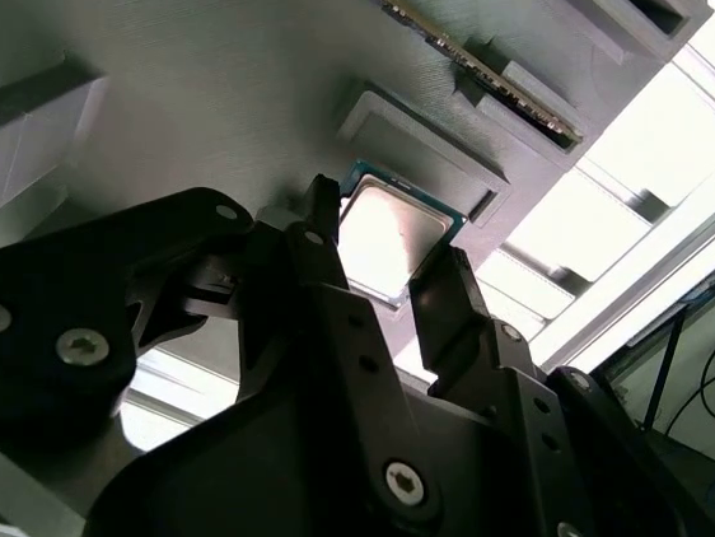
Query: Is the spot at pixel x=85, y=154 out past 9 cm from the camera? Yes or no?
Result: Yes.
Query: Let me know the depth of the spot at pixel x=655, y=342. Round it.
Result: 114 cm.
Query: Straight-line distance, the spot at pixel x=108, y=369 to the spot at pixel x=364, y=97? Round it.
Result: 11 cm.
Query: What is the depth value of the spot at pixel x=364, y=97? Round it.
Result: 15 cm.
